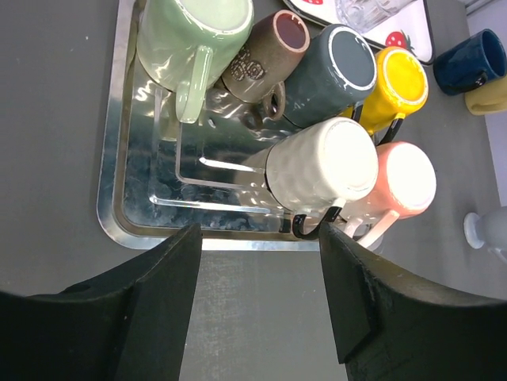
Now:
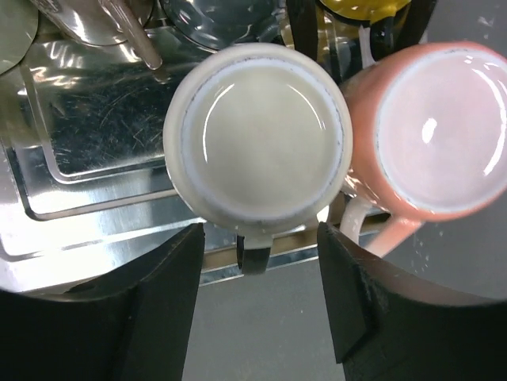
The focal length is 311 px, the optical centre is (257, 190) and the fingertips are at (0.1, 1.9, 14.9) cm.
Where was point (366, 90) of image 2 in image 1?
[380, 152]
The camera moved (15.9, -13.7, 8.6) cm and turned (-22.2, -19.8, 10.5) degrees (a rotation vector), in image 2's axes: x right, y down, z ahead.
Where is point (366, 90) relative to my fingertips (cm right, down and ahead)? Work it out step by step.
Same point in image 1: (380, 152)
Lens distortion: small
With the camera's turn undone = (380, 152) rotated by (22.2, 19.8, -10.5) degrees = (544, -62)
Parallax in x = 544 − 366 = 178 px
Pixels from centre = 544 − 257 = 287 px
Depth = (focal length × move right − pixels from centre × move ahead) ÷ parallax = (311 × 15.9 − 287 × 8.6) ÷ 178 = (4944.9 − 2468.2) ÷ 178 = 2476.7 ÷ 178 = 13.9 cm
Right of the camera = (x − centre x) × depth ÷ focal length = (366 − 257) × 13.9 ÷ 311 = 4.9 cm
Down from the camera = (y − centre y) × depth ÷ focal length = (90 − 190) × 13.9 ÷ 311 = -4.5 cm
From the fingertips = (right, down, depth) − fingertips = (4.9, -4.5, 13.9) − (0.1, 1.9, 14.9) = (4.8, -6.4, -1.0) cm
Is that point where the fingertips would close? no
